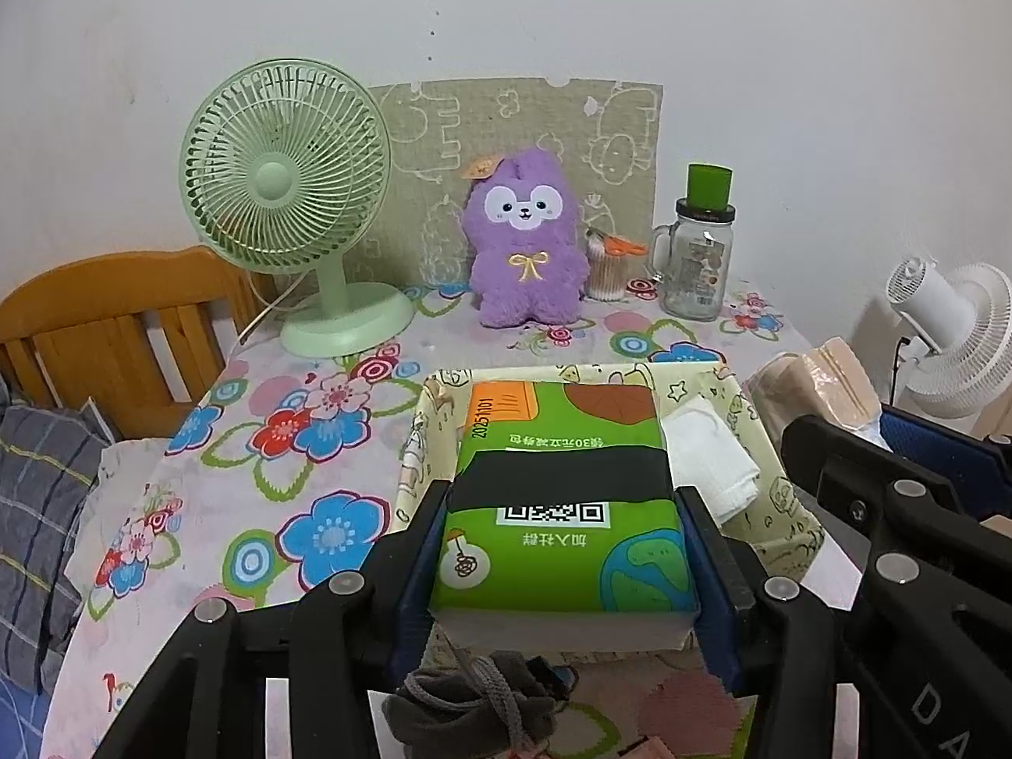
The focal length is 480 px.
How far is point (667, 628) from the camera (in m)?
0.083
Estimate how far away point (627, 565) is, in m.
0.087
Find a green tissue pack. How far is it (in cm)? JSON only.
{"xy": [567, 494], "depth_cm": 10.1}
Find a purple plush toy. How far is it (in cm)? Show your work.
Pixel: (528, 245)
Endpoints: (470, 246), (578, 232)
Size in pixels = sqrt((578 - 470)^2 + (246 - 232)^2) = 109 px
True size: about 12.6 cm
Distance from the camera = focal length * true size / size in pixels = 480 * 12.6 / 109 = 55.5 cm
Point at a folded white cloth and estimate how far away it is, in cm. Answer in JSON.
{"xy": [711, 455], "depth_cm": 25.5}
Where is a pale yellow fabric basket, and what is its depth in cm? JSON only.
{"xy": [778, 494], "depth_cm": 22.1}
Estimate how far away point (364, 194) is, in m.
0.399
